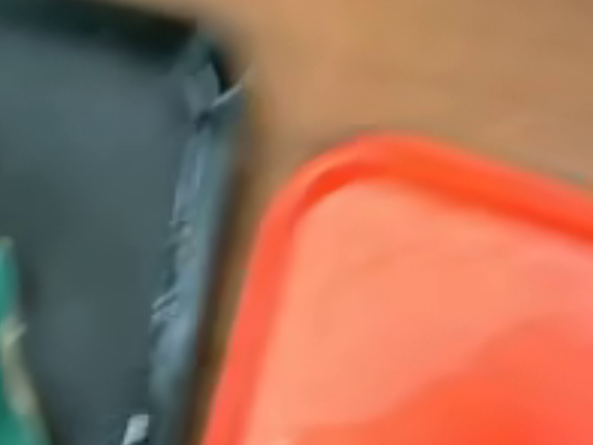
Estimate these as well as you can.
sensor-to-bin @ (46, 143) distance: 15.0 inches.
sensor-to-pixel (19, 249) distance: 14.7 inches.
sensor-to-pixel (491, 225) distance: 16.6 inches.
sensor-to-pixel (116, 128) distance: 15.3 inches.
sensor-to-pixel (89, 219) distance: 15.0 inches.
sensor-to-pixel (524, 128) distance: 17.1 inches.
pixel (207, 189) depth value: 15.4 inches.
